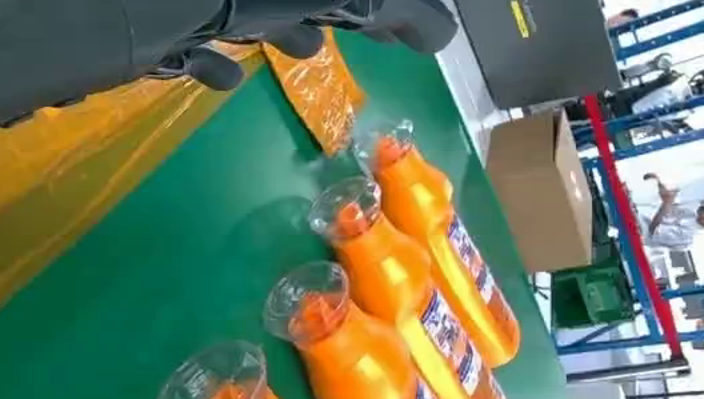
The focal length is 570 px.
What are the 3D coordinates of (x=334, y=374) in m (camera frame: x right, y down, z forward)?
(-0.011, 0.106, 0.346)

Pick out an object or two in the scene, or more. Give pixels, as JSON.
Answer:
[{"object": "sheet", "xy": [76, 179]}]

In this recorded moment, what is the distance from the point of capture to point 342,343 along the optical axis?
34.3 cm

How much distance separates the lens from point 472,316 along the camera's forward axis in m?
0.539

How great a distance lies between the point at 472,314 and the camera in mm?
539

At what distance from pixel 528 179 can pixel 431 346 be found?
538 millimetres

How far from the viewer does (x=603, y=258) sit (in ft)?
9.113

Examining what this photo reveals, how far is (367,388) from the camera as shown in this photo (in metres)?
0.349

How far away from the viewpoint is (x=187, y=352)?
0.302 meters

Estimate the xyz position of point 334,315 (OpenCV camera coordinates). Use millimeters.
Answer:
(-11, 69, 341)

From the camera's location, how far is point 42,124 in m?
0.254

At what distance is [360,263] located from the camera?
1.347ft
